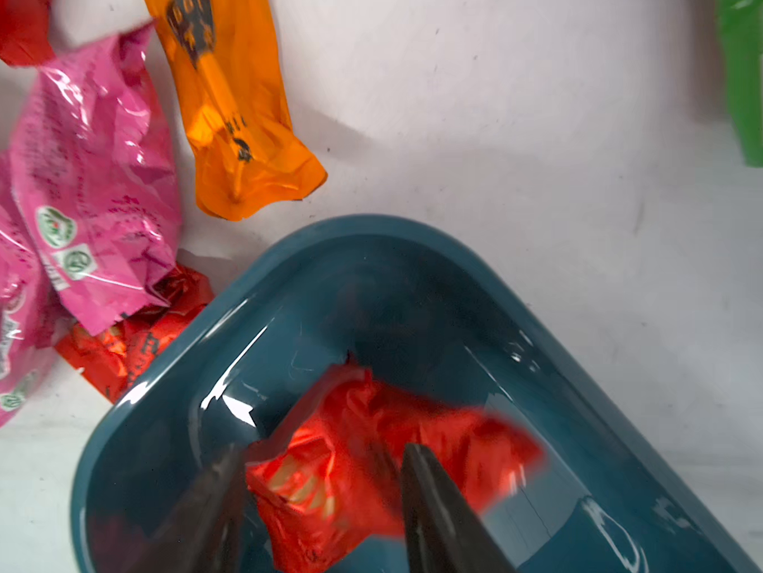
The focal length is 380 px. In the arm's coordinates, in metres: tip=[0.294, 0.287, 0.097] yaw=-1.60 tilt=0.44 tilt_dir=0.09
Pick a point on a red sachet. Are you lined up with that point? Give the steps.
Red sachet: at (324, 469)
Going straight down, the gripper lands at: (338, 367)
Gap right in the image ≈ -0.002 m
Gap up in the image ≈ -0.007 m
Image right, in the arm's axes = (cos(yaw), sin(yaw)) = (cos(-1.60), sin(-1.60)) = (-0.029, -1.000)
Image up, in the arm's axes = (-sin(yaw), cos(yaw)) = (1.000, -0.029)
Move = gap right × image right + gap up × image up = -0.002 × (-0.029, -1.000) + (-0.007) × (1.000, -0.029) = (-0.007, 0.002) m
New position = tip + move = (0.294, 0.287) + (-0.007, 0.002) = (0.287, 0.289) m
Distance to move = √((-0.007)² + 0.002²) = 0.007 m
Lined up (within 0.02 m)? 0.007 < 0.02, so yes
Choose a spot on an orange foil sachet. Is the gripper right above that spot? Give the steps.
Orange foil sachet: at (115, 355)
Going straight down, the gripper lands at: (338, 367)
Gap right in the image ≈ -0.094 m
Gap up in the image ≈ 0.007 m
Image right, in the arm's axes = (cos(yaw), sin(yaw)) = (cos(-1.60), sin(-1.60)) = (-0.029, -1.000)
Image up, in the arm's axes = (-sin(yaw), cos(yaw)) = (1.000, -0.029)
Move = gap right × image right + gap up × image up = -0.094 × (-0.029, -1.000) + 0.007 × (1.000, -0.029) = (0.010, 0.094) m
New position = tip + move = (0.294, 0.287) + (0.010, 0.094) = (0.304, 0.381) m
Distance to move = √(0.010² + 0.094²) = 0.095 m
Lined up (within 0.02 m)? 0.095 ≥ 0.02, so no
